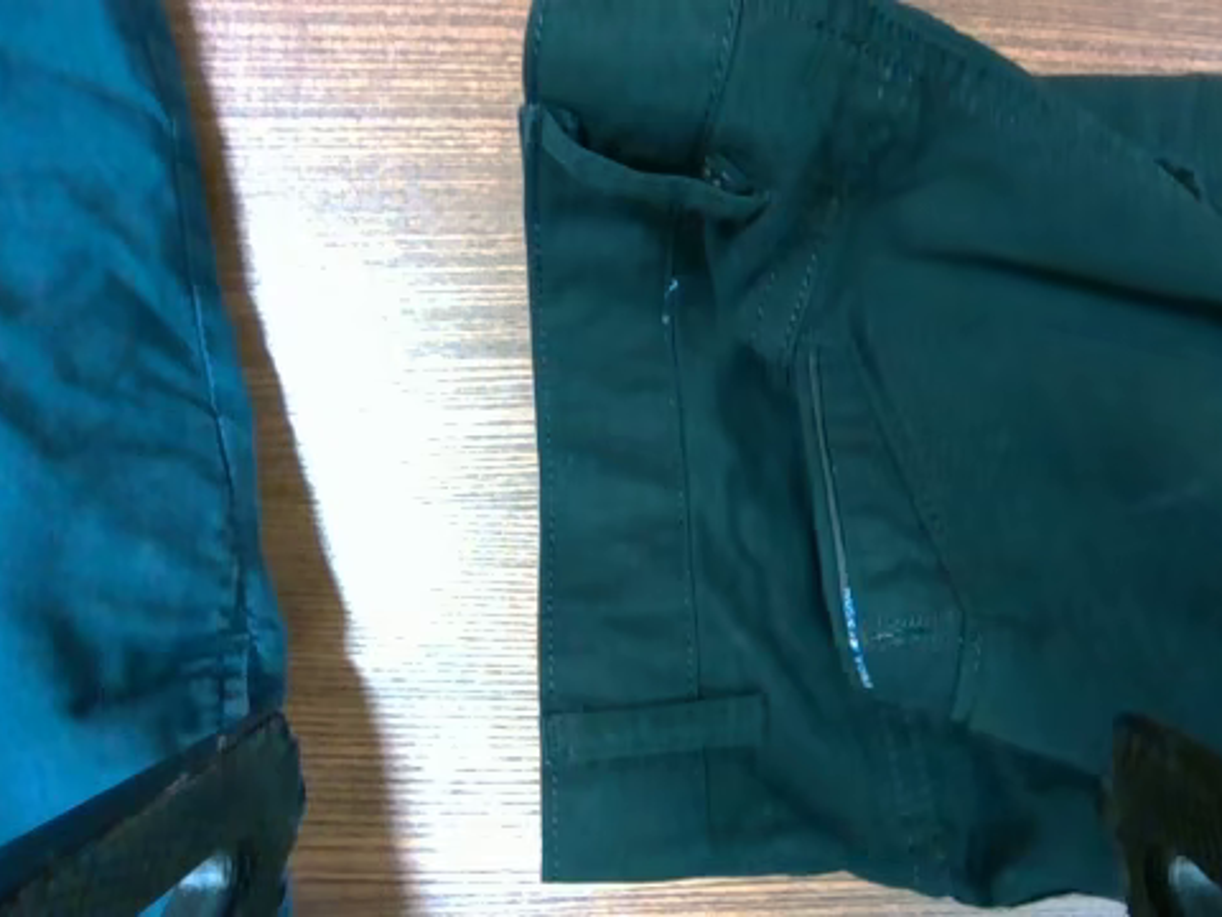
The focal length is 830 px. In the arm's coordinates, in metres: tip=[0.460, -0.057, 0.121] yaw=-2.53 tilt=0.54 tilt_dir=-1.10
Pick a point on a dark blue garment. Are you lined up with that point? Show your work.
Dark blue garment: pixel (90, 645)
Spot straight below the gripper: (663, 623)
Offset right in the image: about -0.116 m
Offset up in the image: about 0.001 m
Image right, in the arm's axes = (cos(yaw), sin(yaw)) = (cos(-2.53), sin(-2.53)) = (-0.819, -0.574)
Image up, in the arm's axes = (-sin(yaw), cos(yaw)) = (0.574, -0.819)
Move = offset right * image right + offset up * image up = -0.116 * (-0.819, -0.574) + 0.001 * (0.574, -0.819) = (0.096, 0.066) m
New position = tip + move = (0.460, -0.057) + (0.096, 0.066) = (0.556, 0.009) m
Length of the move = sqrt(0.096^2 + 0.066^2) = 0.116 m
Lined up (within 0.02 m)? 0.116 >= 0.02, so no
